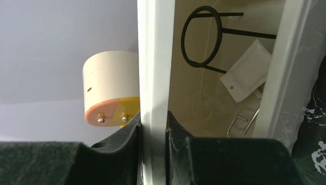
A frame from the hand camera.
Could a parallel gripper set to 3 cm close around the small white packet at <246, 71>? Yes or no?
No.

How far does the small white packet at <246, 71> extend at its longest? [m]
0.095 m.

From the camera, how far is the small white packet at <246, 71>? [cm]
29.4 cm.

